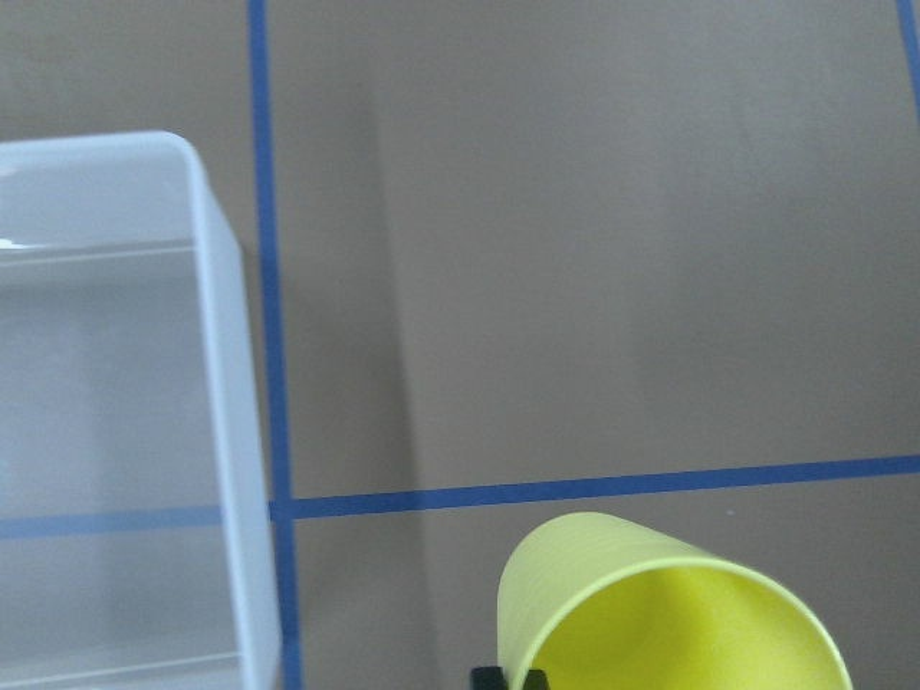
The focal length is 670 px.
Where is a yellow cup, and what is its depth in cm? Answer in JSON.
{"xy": [659, 621], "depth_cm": 22.9}
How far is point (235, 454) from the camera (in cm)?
26.7
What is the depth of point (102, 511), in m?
0.334
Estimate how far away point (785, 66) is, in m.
0.404
